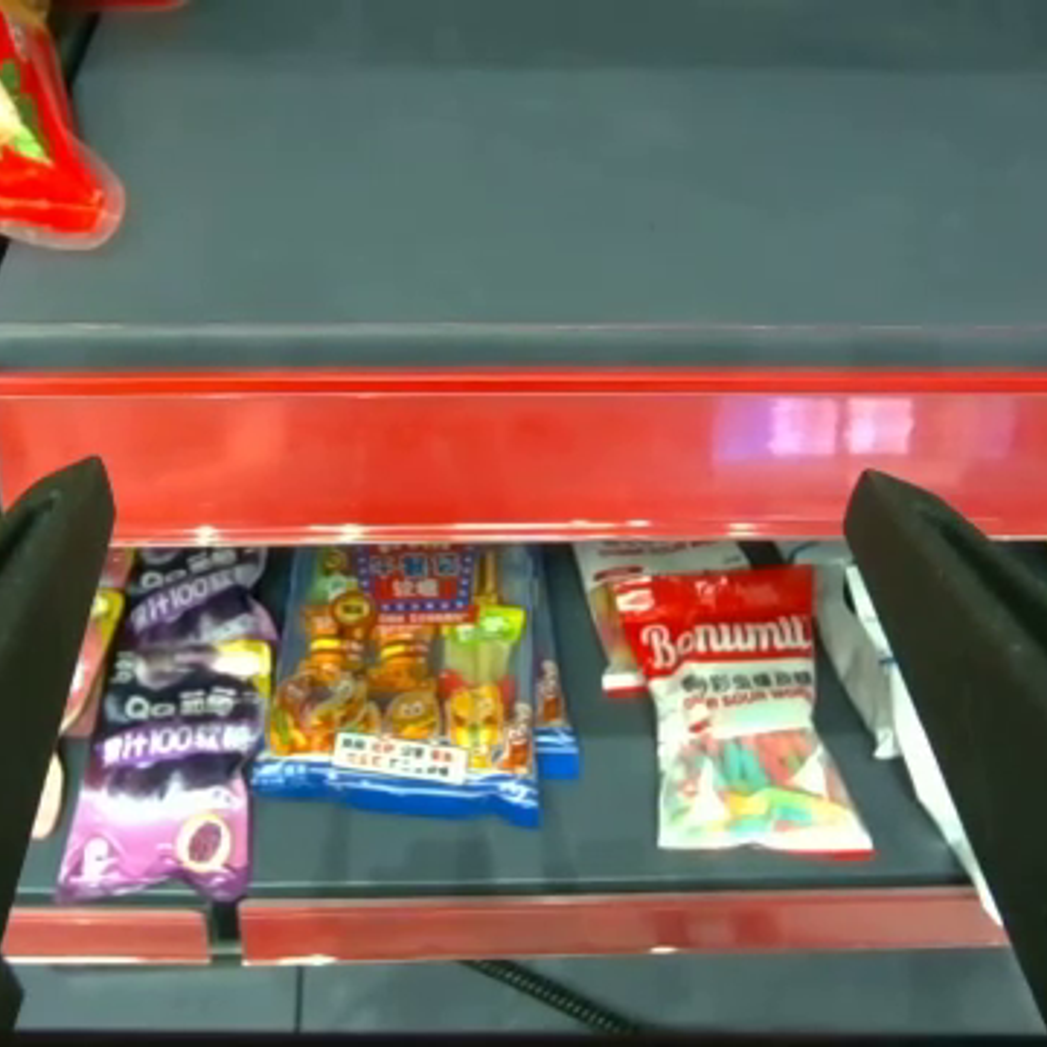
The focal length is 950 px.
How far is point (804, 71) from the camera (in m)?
0.275
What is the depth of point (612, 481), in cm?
21.4
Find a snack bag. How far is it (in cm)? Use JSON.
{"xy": [716, 623], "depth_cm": 58.6}
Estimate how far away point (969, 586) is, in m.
0.099
